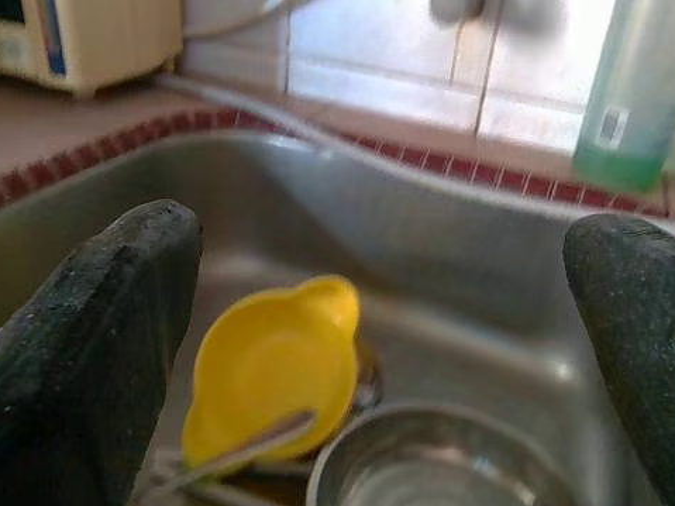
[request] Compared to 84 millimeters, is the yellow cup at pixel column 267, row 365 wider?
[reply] Yes.
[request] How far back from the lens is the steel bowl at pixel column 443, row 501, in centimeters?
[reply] The steel bowl at pixel column 443, row 501 sits about 34 centimeters away.
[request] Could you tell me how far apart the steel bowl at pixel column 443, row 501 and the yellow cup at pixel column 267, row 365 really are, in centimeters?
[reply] It's about 14 centimeters.
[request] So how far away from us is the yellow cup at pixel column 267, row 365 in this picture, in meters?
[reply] Its depth is about 0.38 meters.
